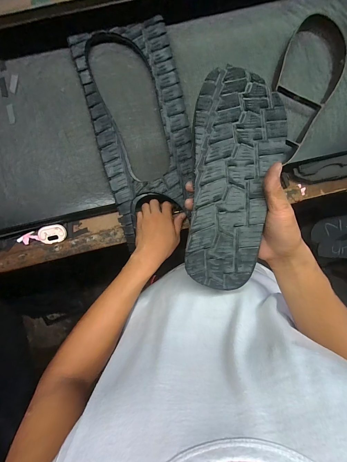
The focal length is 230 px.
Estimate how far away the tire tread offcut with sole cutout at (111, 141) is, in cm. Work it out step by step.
Edge pixels: (72, 36), (131, 249)
Physical size ≈ 43.7 cm
Apparent size = √((131 − 72)² + (249 − 36)²) = 221 px
Depth = focal length × physical size ÷ apparent size = 230 × 43.7 ÷ 221 = 45.5 cm
